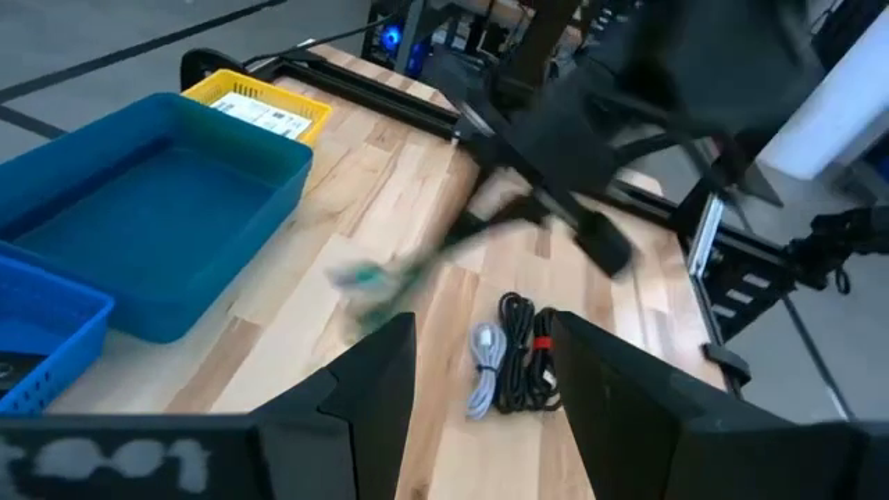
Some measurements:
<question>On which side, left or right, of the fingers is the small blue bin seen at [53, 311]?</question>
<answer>left</answer>
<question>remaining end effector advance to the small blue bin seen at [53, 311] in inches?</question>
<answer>about 7.4 inches</answer>
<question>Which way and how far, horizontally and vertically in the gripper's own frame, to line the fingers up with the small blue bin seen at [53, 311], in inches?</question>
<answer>left: 11.6 inches; down: 3.6 inches</answer>
